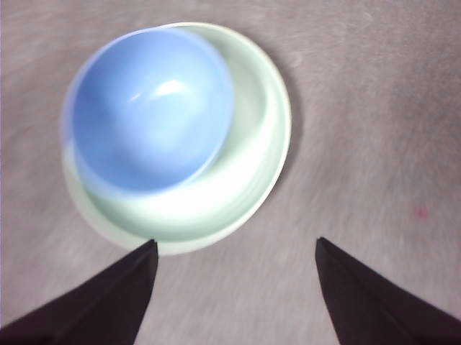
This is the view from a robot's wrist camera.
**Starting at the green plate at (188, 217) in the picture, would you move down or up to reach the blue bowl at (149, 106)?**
up

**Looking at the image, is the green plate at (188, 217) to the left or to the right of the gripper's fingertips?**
left

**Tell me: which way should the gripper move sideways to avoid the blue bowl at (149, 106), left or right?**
right

